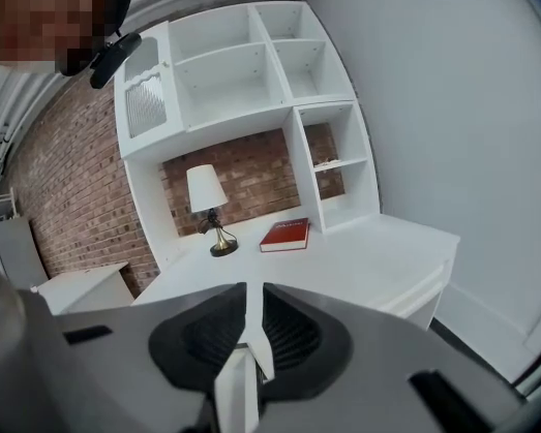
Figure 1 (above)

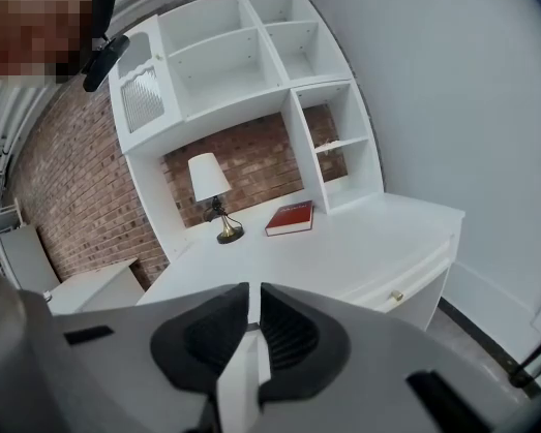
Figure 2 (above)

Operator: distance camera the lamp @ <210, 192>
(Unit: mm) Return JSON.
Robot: {"estimate_mm": 568}
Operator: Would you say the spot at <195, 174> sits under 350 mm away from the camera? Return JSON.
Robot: {"estimate": false}
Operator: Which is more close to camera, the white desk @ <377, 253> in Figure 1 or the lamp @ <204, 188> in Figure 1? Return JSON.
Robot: {"estimate": "white desk"}
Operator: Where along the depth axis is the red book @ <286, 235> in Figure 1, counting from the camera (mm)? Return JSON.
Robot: {"estimate_mm": 618}
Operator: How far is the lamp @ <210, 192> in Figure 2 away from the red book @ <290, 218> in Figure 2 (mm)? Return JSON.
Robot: {"estimate_mm": 328}
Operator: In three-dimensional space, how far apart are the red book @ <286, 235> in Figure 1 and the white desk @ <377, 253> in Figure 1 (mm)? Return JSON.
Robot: {"estimate_mm": 326}
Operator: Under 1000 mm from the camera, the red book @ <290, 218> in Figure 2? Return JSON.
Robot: {"estimate": true}
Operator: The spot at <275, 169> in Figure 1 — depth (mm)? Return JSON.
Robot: {"estimate_mm": 849}
